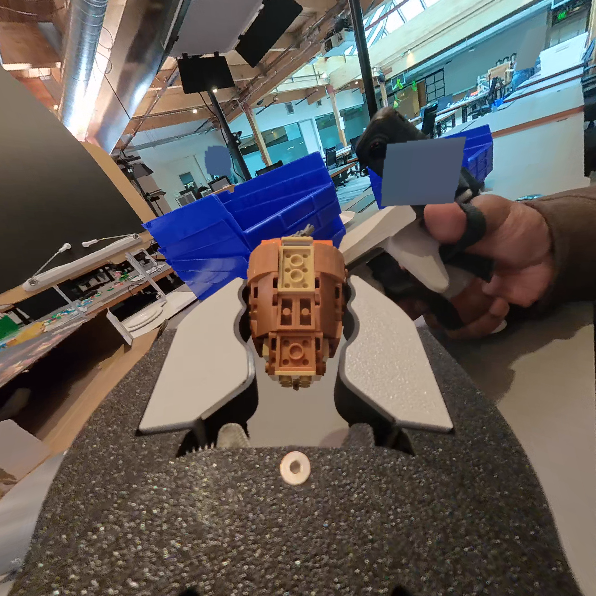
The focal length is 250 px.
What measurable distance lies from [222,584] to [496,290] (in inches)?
8.71

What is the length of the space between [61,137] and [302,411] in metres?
0.720

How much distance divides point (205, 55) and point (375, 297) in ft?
3.165

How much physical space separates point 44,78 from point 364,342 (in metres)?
6.482

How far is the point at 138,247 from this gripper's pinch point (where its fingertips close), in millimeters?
577

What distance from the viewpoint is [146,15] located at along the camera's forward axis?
2652mm

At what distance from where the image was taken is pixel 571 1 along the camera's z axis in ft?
13.611

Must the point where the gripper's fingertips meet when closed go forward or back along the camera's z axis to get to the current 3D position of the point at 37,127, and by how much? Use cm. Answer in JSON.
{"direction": "forward", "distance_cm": 35.6}

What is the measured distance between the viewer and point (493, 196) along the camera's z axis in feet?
0.548

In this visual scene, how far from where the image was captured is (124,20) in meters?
2.672

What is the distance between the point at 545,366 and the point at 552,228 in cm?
9.9

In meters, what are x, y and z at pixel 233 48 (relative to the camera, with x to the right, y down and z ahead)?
(-0.191, -0.735, 0.736)

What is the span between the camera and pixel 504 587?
3.7 cm

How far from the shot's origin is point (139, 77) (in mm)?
3188

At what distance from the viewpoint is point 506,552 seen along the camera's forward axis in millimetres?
40

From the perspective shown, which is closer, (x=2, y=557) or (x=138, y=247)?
(x=2, y=557)

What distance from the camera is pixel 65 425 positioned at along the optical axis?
1.032ft

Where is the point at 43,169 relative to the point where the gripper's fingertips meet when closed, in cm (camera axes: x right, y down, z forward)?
(-49.4, -24.2, 34.3)

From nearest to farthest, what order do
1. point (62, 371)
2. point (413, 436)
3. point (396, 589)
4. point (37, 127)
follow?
point (396, 589) → point (413, 436) → point (62, 371) → point (37, 127)

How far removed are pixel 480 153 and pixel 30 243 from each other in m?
1.048

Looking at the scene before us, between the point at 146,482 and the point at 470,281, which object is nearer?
the point at 146,482

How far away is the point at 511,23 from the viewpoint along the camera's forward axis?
14.778 feet

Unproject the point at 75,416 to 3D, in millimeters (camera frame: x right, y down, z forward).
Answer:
(-287, 153, 322)

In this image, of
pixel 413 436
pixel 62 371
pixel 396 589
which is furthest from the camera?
pixel 62 371

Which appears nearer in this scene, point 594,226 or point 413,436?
point 413,436

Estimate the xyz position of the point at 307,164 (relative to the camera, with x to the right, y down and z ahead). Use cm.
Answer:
(1.6, -22.4, 42.0)

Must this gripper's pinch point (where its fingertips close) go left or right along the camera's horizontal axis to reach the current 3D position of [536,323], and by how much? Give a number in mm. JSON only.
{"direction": "right", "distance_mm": 196}
